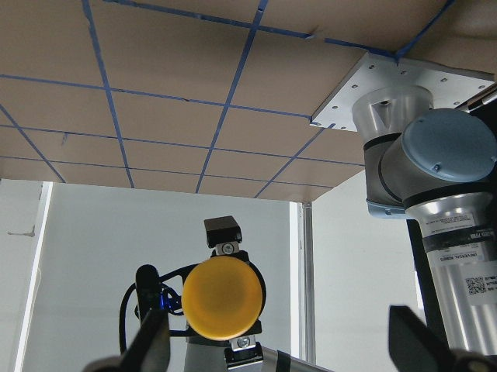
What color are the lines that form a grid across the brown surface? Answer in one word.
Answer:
Blue
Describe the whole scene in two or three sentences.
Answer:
A brown surface marked with a grid of blue lines fills the upper part of the view, with pale panels below it. On the right, a silver robot arm with a rounded blue-grey cover is mounted to a metal plate. Near the lower center is another piece of equipment with a round orange face, black parts and a cable.
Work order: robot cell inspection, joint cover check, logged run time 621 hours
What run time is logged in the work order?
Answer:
621 hours
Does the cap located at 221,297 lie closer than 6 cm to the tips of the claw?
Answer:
yes
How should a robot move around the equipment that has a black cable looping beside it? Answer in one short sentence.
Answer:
Move slowly and keep clear of the cable so it doesn't snag.
